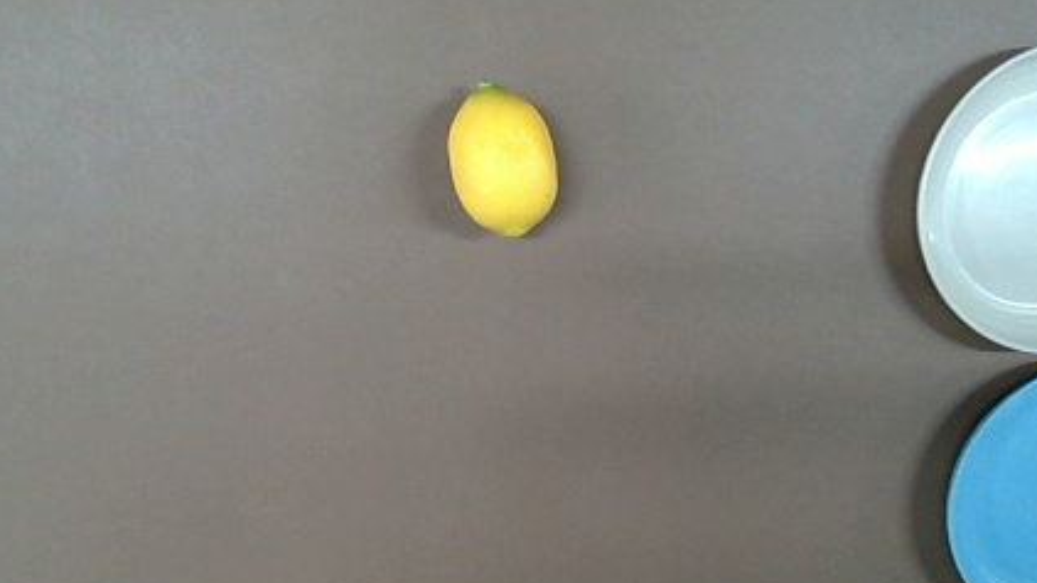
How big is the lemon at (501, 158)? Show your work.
Physical span ≈ 9.4 cm
Opposite edges: (491, 81), (513, 237)
Span in pixels = √((513 − 491)² + (237 − 81)²) = 158 px
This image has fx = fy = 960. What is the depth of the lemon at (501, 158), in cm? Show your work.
Depth = focal length × physical span / span in pixels = 960 × 9.4 / 158 = 57.1 cm
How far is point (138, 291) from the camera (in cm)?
61.3
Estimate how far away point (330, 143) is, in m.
0.601
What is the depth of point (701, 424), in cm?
64.5
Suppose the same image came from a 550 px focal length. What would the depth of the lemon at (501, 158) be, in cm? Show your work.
Depth = focal length × physical span / span in pixels = 550 × 9.4 / 158 = 32.7 cm
